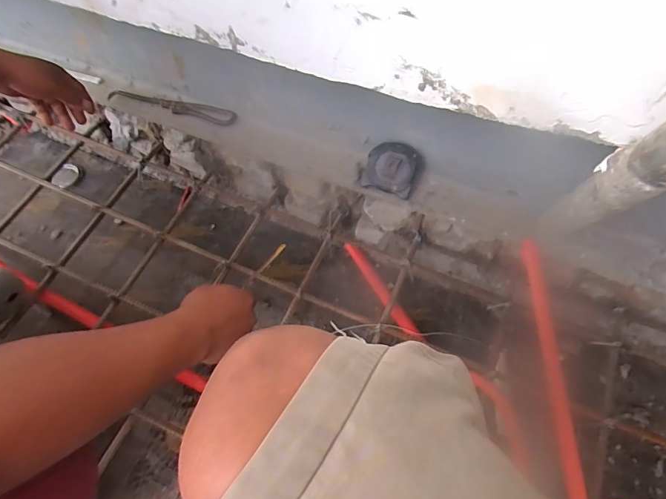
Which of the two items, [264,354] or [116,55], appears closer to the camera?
[264,354]

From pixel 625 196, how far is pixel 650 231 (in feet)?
0.94

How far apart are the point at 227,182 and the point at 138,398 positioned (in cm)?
67.9

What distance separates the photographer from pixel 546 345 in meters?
0.58

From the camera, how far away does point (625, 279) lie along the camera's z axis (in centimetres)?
60.6

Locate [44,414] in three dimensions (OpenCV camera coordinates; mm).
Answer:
(-218, 124, 319)

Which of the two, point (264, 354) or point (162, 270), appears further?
point (162, 270)

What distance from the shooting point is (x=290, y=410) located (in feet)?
0.63

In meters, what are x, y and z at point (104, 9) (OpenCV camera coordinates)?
(-0.302, -0.317, 0.558)

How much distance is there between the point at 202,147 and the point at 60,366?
2.217 ft

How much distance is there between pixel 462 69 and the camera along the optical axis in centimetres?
41.8

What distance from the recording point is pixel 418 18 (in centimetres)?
39.4

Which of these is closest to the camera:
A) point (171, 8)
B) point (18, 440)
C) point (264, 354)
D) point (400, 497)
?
point (400, 497)

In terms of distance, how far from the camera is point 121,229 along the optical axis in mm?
927

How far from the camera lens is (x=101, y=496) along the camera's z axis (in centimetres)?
65.6

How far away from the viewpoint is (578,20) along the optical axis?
0.36m

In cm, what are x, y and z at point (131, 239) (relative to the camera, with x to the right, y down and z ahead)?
(-45.3, -2.3, 95.0)

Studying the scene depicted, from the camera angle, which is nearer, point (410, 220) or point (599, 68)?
point (599, 68)

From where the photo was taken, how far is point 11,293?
805 mm

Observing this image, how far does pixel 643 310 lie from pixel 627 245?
0.20 metres

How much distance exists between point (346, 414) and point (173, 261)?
2.490 ft

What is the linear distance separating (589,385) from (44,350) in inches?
30.91

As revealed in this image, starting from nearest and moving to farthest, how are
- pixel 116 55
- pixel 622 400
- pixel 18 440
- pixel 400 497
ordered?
pixel 400 497, pixel 18 440, pixel 622 400, pixel 116 55
